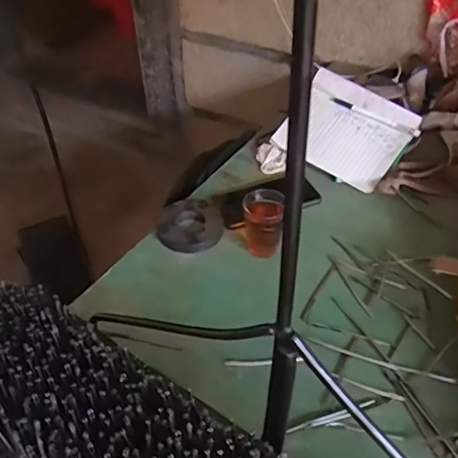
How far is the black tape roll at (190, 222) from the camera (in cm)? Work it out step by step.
Edge pixels: (156, 228), (224, 228)
True size ≈ 9.9 cm
Apparent size = 224 − 156 = 68 px
Focal length ≈ 480 px
Depth = focal length × true size ÷ apparent size = 480 × 9.9 ÷ 68 = 69.9 cm
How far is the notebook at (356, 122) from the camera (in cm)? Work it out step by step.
Edge pixels: (312, 81), (418, 135)
True size ≈ 20.4 cm
Apparent size = √((418 − 312)² + (135 − 81)²) = 119 px
Depth = focal length × true size ÷ apparent size = 480 × 20.4 ÷ 119 = 82.3 cm
